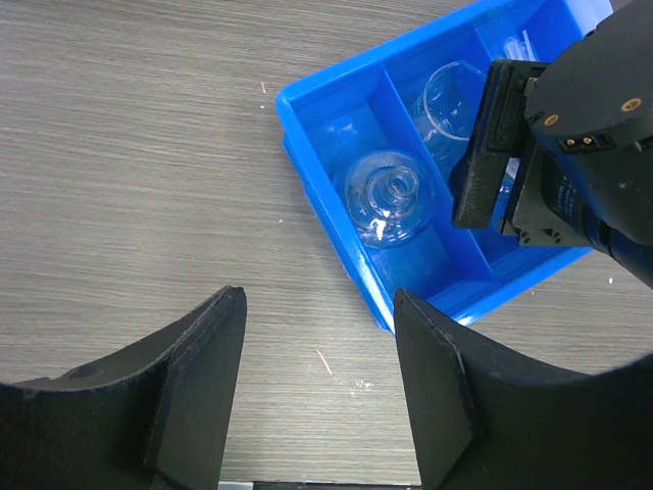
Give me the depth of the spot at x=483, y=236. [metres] 0.348 metres
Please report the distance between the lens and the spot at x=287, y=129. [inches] 10.3 inches
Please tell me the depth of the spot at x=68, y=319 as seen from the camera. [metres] 0.320 metres
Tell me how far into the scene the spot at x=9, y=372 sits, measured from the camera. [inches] 12.3 inches
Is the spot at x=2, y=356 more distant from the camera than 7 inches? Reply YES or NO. YES
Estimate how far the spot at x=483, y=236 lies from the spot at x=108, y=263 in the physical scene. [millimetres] 316 millimetres
